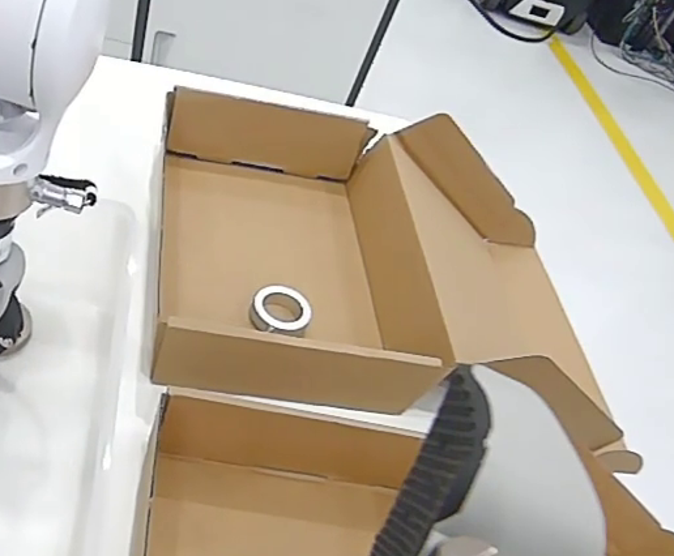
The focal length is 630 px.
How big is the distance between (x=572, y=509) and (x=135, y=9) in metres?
1.086

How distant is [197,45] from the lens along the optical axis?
105.7 centimetres

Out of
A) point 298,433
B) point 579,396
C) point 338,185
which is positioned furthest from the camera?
point 338,185

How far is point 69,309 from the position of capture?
47.2 cm

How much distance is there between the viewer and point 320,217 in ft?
2.229

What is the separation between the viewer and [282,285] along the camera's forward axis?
58.5cm

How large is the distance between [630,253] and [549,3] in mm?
1677

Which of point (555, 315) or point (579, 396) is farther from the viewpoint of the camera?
point (555, 315)

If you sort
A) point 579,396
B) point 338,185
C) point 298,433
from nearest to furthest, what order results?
point 298,433 → point 579,396 → point 338,185

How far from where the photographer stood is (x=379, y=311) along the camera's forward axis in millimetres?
601

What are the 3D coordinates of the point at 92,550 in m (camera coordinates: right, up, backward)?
(-0.150, -0.166, -0.345)

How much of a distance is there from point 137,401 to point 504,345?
1.180 ft

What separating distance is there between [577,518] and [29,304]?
0.462m

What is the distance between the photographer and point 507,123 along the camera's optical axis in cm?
281.8

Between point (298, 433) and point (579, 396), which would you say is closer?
point (298, 433)

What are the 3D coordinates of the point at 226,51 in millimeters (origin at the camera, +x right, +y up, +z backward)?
(-189, 367, -1072)

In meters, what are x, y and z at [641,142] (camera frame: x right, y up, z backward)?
(1.237, 0.552, -3.150)

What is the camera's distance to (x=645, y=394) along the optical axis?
1.909 metres

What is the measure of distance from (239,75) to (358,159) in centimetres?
46.3

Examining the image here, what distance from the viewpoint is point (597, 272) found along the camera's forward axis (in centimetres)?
226.7

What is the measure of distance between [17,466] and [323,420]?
0.205 meters

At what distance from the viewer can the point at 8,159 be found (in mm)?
288

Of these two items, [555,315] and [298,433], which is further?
[555,315]
